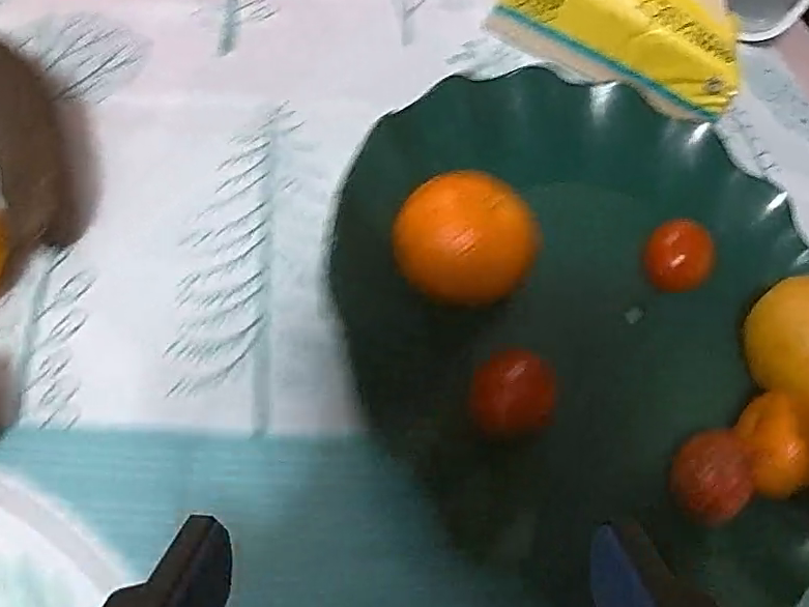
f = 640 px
width (the tomato @ <513, 385>):
26 mm
